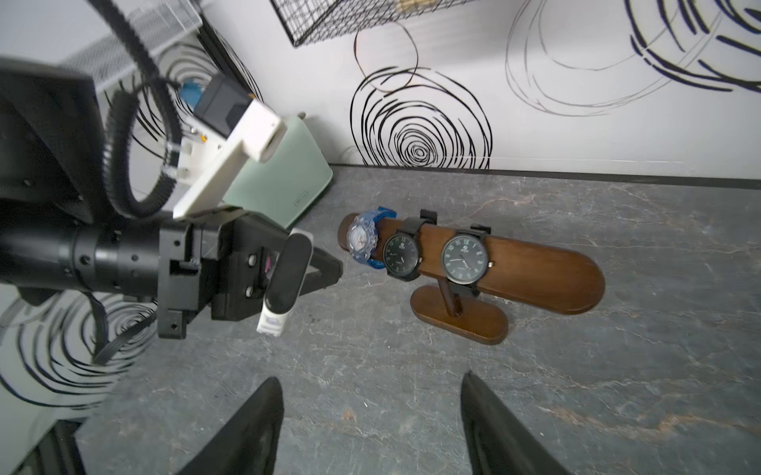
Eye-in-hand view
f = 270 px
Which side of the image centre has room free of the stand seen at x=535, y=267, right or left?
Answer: left
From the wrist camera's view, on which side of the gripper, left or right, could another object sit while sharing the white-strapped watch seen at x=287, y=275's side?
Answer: left
